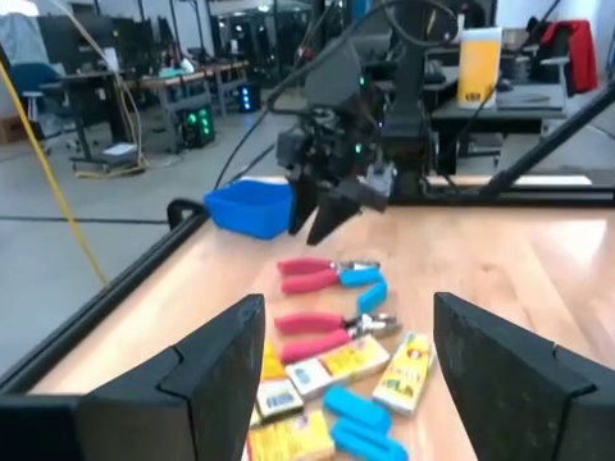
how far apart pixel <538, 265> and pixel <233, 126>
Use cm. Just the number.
520.7
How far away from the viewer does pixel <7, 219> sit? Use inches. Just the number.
127.2
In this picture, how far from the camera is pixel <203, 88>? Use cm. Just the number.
507.5
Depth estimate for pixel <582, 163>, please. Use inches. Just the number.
124.6
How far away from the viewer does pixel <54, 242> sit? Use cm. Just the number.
277.2
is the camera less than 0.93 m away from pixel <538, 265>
yes
